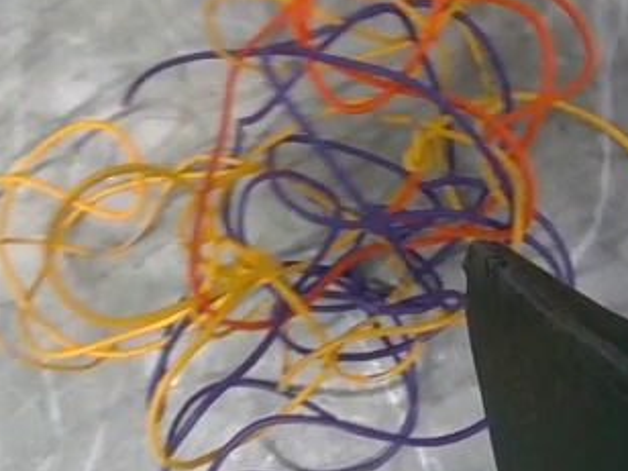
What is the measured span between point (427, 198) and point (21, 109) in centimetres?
11.4

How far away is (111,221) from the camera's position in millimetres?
243

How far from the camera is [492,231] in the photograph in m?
0.212

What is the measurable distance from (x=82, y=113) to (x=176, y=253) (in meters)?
0.046

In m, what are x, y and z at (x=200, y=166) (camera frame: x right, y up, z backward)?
(-0.030, 0.019, -0.234)

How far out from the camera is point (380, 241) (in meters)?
0.225

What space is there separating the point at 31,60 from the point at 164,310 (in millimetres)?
78

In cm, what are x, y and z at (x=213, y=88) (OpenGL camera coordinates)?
(-2.7, 3.9, -22.8)

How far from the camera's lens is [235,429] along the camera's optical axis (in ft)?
0.821

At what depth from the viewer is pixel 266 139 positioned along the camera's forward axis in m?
0.228

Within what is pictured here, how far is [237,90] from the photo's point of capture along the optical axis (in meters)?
0.226

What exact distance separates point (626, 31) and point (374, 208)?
7.3cm

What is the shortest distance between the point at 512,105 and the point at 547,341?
11.4 centimetres

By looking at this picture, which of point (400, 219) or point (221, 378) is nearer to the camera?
point (400, 219)

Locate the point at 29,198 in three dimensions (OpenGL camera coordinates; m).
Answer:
(-0.081, 0.011, -0.247)

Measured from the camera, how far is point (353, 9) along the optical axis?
21.5 cm

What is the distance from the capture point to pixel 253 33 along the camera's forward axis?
22.2 cm

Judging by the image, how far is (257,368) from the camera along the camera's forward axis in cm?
24.4

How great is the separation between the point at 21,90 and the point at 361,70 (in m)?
0.096
